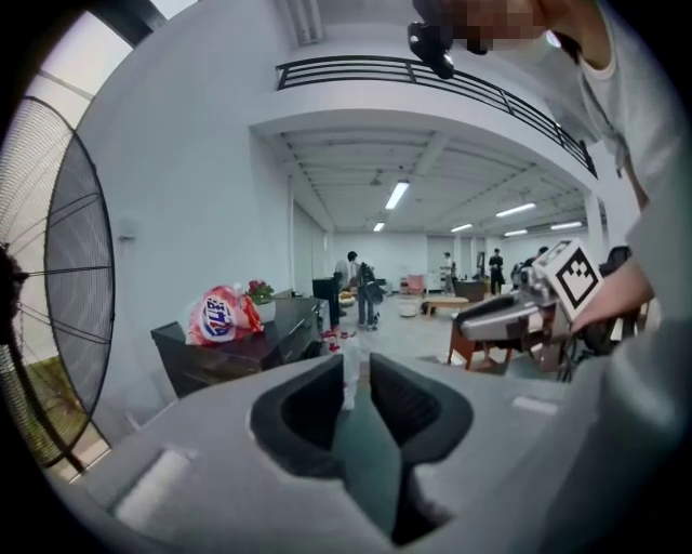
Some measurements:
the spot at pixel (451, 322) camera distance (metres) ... 2.79
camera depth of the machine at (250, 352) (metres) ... 0.32
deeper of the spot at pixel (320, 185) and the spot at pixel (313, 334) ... spot at pixel (320, 185)
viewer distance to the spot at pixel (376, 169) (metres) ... 2.30
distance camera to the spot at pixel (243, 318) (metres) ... 0.37
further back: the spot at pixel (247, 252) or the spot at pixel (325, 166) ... spot at pixel (325, 166)
